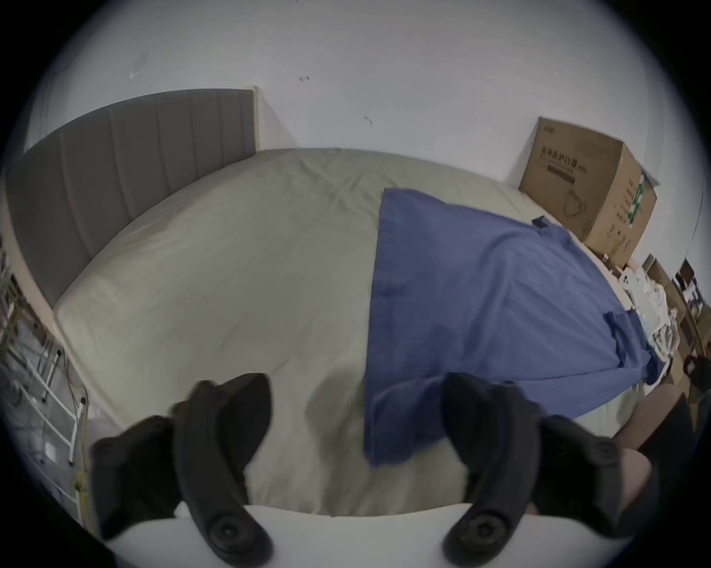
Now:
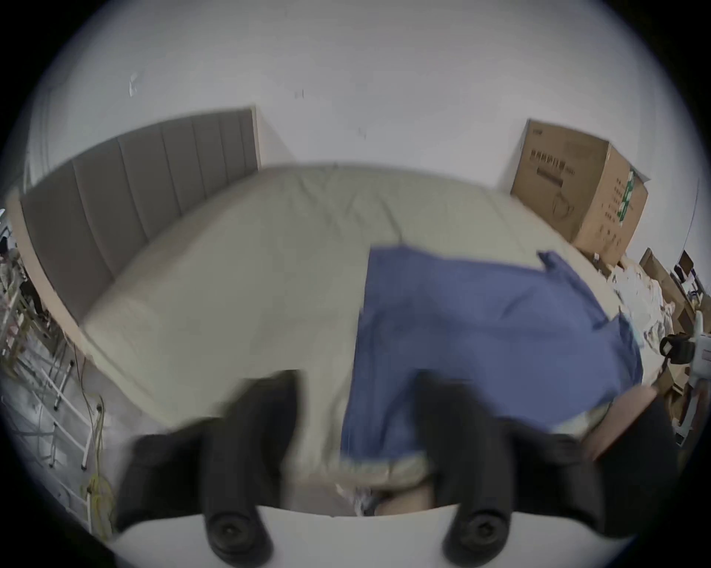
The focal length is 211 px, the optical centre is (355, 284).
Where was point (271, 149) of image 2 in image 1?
[272, 132]
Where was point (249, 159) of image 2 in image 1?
[247, 141]
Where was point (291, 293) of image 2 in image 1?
[282, 269]
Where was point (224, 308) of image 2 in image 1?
[196, 286]
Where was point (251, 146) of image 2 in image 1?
[250, 128]
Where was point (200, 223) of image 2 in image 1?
[187, 200]
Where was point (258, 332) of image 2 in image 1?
[234, 319]
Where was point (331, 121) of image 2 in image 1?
[335, 105]
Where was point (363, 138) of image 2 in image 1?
[368, 124]
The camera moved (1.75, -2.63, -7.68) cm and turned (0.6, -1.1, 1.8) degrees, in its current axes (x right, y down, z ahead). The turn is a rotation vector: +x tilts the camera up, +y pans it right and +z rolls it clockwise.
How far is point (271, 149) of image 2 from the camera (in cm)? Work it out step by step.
In image 1: (272, 132)
Lens distortion: too large to triangulate
Depth ≈ 98.5 cm
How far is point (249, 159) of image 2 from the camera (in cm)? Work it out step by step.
In image 1: (247, 141)
Lens distortion: too large to triangulate
Depth ≈ 88.7 cm
